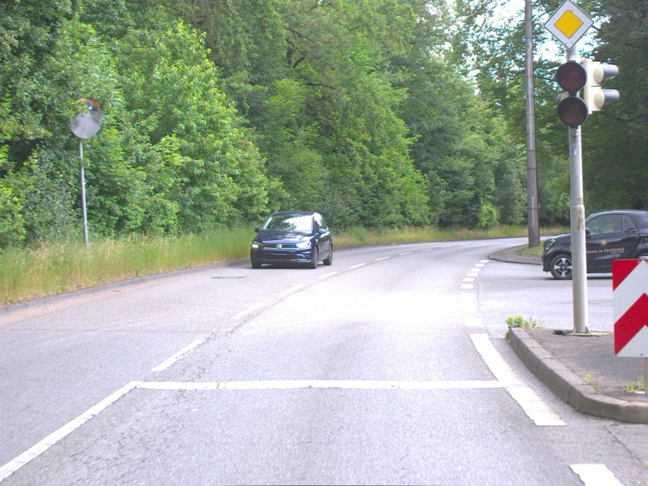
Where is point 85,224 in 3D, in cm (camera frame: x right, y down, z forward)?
(-485, -38, 2816)

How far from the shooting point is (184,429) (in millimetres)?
10221

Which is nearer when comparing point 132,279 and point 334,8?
point 132,279

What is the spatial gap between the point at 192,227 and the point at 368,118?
31.3 m

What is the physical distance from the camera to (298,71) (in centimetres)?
5618

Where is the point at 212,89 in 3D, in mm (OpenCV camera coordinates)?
(-3113, -4273, 38808)

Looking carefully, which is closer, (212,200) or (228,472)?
(228,472)

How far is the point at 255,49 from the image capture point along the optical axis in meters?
48.2

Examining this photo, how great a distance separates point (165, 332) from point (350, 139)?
166ft

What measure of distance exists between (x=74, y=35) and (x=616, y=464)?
2135cm

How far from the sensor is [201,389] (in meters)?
12.7

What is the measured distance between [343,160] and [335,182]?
3.81 feet

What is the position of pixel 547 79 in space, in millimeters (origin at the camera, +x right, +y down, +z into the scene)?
(8573, -6219, 53187)

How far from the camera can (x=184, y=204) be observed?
35.0 metres

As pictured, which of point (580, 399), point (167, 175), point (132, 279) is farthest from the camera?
point (167, 175)

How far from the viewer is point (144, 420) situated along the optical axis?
1068cm

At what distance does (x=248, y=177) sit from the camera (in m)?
44.5

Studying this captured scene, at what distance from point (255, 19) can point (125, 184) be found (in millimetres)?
19892

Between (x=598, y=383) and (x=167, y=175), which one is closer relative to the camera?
(x=598, y=383)

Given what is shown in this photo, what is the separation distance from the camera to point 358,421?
1061 cm

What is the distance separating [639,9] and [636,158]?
22.3 ft

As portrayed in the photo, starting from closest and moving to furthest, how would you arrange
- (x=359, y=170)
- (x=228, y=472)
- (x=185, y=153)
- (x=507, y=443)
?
1. (x=228, y=472)
2. (x=507, y=443)
3. (x=185, y=153)
4. (x=359, y=170)

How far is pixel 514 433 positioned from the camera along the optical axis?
9.93 meters
